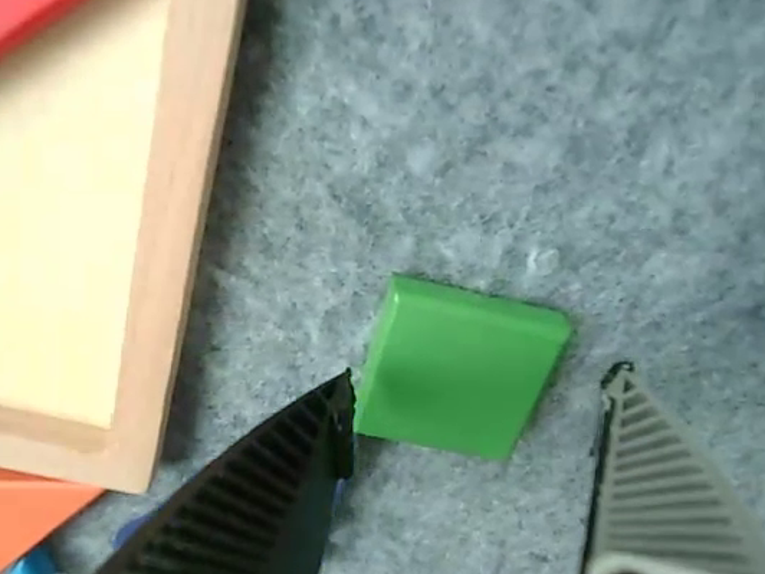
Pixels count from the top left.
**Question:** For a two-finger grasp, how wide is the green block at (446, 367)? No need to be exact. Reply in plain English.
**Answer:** From the image, the width of the green block at (446, 367) is estimated at 0.03 m.

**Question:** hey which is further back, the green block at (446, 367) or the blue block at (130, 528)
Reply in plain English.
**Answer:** As for the green block at (446, 367) and the blue block at (130, 528), the farther away is the blue block.

